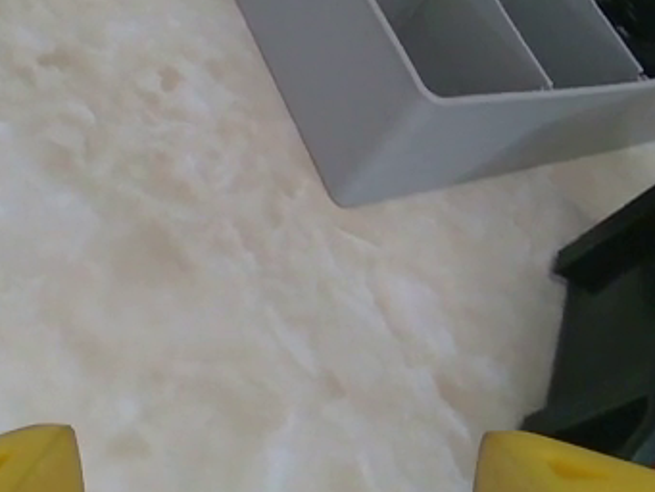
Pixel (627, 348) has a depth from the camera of 290 millimetres.
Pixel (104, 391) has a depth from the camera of 250 millimetres.
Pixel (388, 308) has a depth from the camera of 314 millimetres.
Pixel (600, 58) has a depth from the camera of 339 millimetres.
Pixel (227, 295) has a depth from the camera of 285 millimetres.
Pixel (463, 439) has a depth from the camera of 300 millimetres.
